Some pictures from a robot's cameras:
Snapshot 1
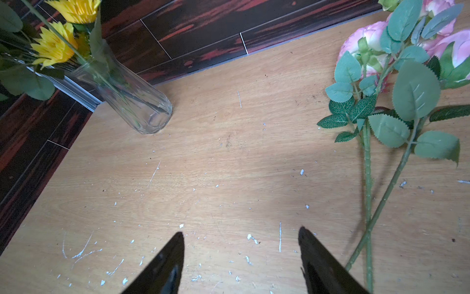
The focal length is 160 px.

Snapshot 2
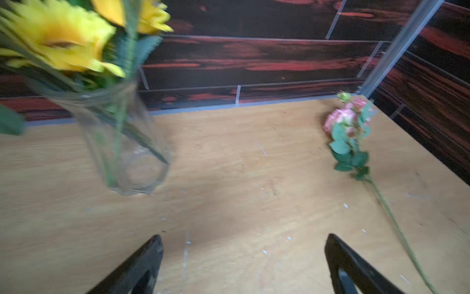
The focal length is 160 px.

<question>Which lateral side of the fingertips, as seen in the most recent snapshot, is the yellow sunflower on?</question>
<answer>left</answer>
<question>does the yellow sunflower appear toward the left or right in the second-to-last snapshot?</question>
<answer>left</answer>
